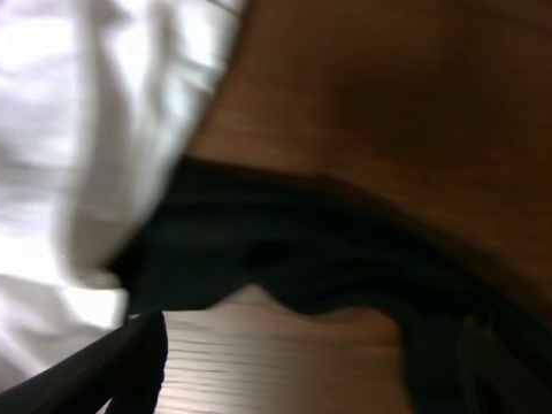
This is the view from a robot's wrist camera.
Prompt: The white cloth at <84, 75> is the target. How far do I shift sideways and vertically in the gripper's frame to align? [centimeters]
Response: 12.0 cm to the left, then 5.3 cm up.

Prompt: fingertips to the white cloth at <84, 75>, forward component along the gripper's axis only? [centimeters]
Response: About 13.1 cm.

